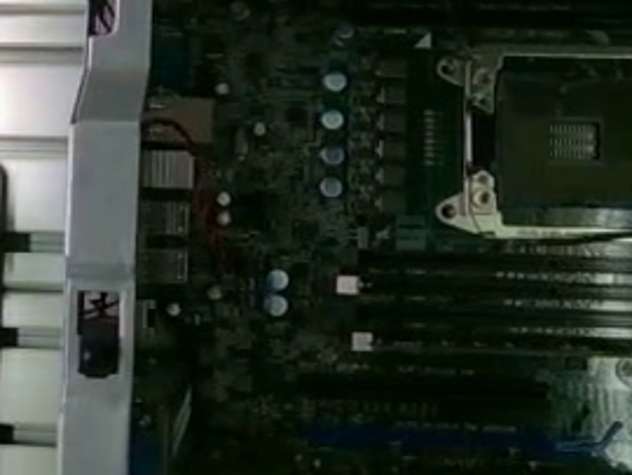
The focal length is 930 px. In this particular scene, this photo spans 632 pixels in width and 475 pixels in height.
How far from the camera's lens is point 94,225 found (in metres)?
0.21

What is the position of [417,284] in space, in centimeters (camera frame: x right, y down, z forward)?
(3.8, 1.7, 36.6)

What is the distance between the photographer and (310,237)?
364 mm

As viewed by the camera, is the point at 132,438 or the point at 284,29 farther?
the point at 284,29

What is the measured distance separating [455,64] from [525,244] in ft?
0.24

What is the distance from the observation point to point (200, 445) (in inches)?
14.15

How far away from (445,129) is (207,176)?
0.09 meters

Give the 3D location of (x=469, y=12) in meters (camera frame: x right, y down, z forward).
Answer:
(0.059, -0.088, 0.369)

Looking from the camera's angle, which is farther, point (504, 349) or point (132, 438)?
point (504, 349)

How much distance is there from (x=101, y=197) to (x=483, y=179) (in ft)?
0.64

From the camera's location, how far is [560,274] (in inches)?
14.62

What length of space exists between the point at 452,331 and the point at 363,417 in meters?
0.05

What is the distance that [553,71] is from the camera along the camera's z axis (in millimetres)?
372

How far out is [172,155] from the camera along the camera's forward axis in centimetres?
33.3

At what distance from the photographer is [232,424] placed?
363 mm

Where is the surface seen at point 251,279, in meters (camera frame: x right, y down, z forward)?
(-0.025, 0.016, 0.362)

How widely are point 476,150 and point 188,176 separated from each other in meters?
0.11

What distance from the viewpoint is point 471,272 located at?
36.9 centimetres

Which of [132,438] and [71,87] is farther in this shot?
[71,87]

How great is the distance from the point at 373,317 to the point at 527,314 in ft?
0.19

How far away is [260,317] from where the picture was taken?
1.191 ft
